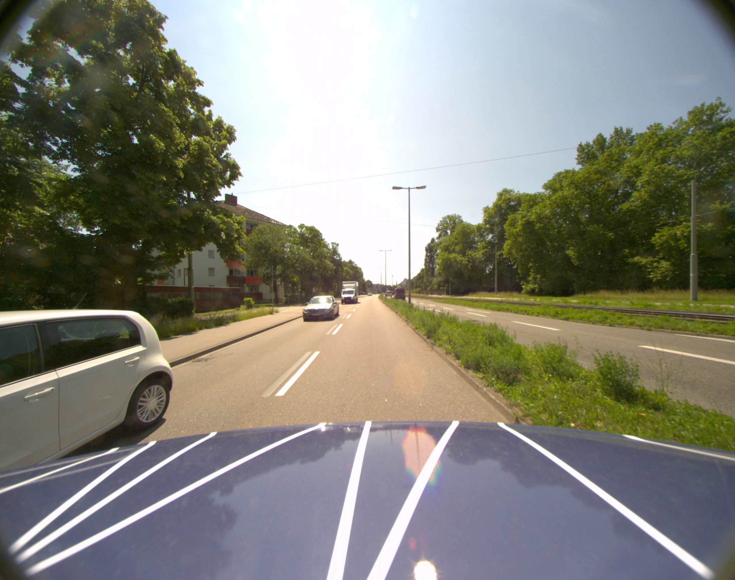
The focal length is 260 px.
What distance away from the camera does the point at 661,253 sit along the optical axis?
3004cm

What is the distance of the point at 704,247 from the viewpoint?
86.4 feet

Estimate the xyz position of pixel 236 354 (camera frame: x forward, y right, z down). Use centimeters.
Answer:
(761, -389, 182)

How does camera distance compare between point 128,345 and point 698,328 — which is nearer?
point 128,345

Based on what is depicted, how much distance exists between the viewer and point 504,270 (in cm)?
5884

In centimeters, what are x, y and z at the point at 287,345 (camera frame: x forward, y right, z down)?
(865, -272, 177)

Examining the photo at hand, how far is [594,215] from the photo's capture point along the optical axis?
3767 cm

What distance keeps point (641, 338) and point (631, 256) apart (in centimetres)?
3550

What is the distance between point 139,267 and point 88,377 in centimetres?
1625

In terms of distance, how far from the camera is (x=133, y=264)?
14.5 m

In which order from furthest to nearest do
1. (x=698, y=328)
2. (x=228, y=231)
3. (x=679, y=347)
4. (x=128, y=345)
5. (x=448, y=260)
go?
(x=448, y=260)
(x=228, y=231)
(x=698, y=328)
(x=679, y=347)
(x=128, y=345)

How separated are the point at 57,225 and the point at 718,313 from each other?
119 feet

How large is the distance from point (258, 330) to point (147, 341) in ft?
28.4

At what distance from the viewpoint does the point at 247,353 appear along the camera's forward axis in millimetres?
7728

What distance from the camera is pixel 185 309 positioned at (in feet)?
50.5

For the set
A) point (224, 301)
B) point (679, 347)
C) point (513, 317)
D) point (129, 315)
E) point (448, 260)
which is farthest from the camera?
point (448, 260)

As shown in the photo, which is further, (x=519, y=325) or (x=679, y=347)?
(x=519, y=325)

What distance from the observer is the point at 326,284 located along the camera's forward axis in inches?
2350

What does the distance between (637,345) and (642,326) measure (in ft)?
13.5

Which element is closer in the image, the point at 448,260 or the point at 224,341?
the point at 224,341

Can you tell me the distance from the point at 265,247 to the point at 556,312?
30.5 metres

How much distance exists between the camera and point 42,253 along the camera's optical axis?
9.28m

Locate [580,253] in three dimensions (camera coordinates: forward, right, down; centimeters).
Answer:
(3617, 2970, -551)
